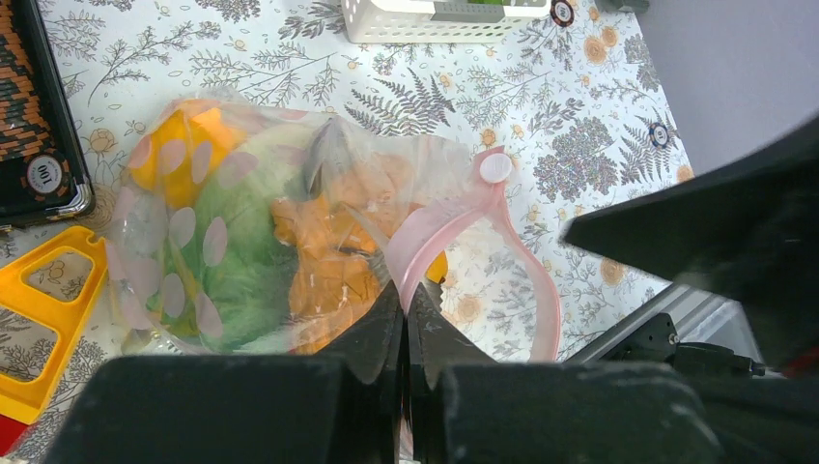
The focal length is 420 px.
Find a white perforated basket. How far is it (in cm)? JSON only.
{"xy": [384, 21], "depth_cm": 38.6}
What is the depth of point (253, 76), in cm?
38.6
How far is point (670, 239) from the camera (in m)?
0.17
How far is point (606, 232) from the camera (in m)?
0.18
